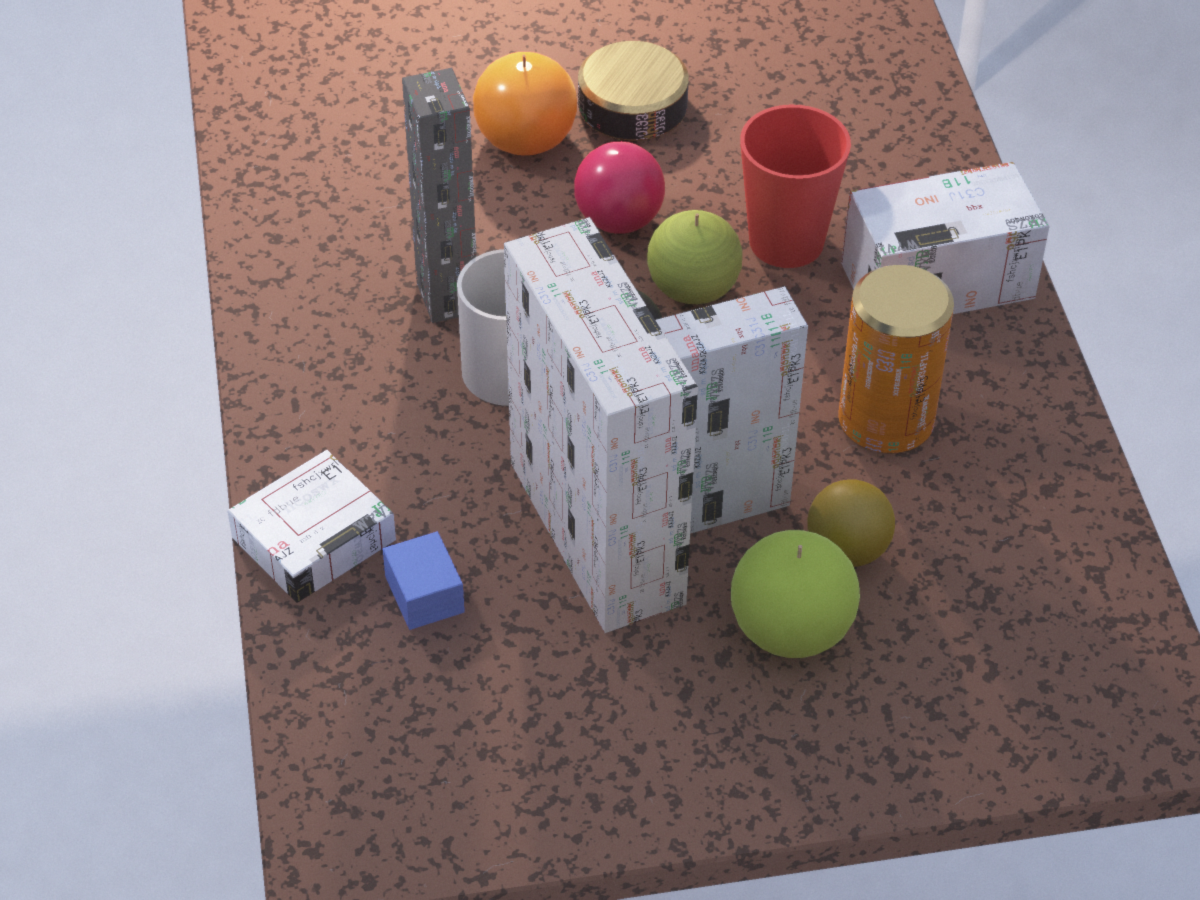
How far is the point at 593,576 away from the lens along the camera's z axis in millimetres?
1521

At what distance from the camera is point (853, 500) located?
154.0 centimetres

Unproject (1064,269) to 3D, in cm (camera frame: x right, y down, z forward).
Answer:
(55.7, -21.6, 289.2)

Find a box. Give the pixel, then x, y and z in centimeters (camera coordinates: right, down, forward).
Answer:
[742, 402], at (8.9, -3.0, 151.2)

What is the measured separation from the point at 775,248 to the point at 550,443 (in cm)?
30.9

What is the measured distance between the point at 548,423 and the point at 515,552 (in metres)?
0.114

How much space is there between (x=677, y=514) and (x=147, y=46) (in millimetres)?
1882

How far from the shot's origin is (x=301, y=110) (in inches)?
73.68

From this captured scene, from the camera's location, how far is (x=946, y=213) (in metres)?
1.692

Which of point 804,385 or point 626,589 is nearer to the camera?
point 626,589

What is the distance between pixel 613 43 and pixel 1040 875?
96.0cm

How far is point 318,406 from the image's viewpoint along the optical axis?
1.667m

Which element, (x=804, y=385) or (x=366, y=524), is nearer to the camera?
(x=366, y=524)

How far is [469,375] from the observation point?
1665mm

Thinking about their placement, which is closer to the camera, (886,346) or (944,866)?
(886,346)

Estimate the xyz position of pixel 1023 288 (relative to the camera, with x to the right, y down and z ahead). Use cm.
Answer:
(30.3, -11.6, 172.8)

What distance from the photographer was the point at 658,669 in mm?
1521

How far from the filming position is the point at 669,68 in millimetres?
1853
